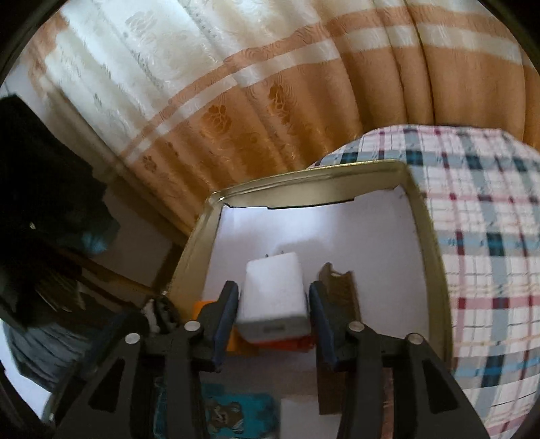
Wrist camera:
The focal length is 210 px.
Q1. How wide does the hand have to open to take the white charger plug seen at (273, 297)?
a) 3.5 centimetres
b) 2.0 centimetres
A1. a

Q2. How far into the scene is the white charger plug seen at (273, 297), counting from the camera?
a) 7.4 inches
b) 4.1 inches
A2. b

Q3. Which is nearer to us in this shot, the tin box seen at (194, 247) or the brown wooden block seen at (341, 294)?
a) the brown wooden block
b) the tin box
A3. a

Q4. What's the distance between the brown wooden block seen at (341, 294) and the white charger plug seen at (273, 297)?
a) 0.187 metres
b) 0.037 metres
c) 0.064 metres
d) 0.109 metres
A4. c

